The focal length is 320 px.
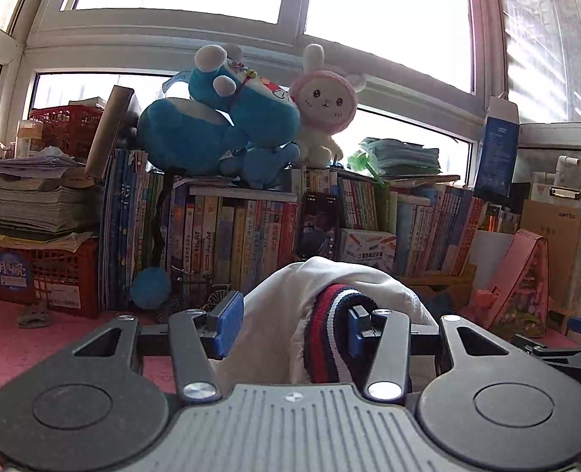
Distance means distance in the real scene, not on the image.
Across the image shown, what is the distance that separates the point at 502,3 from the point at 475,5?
137 millimetres

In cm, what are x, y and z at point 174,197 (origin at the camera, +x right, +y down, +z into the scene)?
(-20.1, -6.5, 51.7)

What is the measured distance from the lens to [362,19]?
0.702 m

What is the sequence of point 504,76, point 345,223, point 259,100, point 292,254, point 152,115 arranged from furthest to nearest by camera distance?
point 504,76, point 345,223, point 292,254, point 259,100, point 152,115

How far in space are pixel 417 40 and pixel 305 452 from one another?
3.339 ft

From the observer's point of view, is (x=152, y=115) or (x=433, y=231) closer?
(x=152, y=115)

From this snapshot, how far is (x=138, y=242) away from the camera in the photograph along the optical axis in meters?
0.494

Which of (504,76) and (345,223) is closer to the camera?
(345,223)

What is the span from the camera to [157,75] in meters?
0.624

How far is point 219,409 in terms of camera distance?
0.056m

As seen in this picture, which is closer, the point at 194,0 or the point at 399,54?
the point at 194,0

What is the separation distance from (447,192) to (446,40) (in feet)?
1.784

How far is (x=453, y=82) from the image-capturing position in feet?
2.678

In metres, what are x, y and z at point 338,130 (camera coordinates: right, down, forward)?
(0.108, -0.234, 0.672)

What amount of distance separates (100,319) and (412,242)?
0.649 metres

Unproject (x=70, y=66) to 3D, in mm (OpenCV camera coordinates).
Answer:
(-535, -403, 541)

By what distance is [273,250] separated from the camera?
1.965 feet

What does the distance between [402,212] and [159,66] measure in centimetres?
64.7

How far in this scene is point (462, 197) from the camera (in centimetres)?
71.6

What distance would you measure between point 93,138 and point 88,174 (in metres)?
0.060

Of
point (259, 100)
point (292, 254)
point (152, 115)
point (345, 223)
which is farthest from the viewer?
point (345, 223)

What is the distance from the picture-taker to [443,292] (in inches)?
27.15

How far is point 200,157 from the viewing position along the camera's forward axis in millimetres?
521
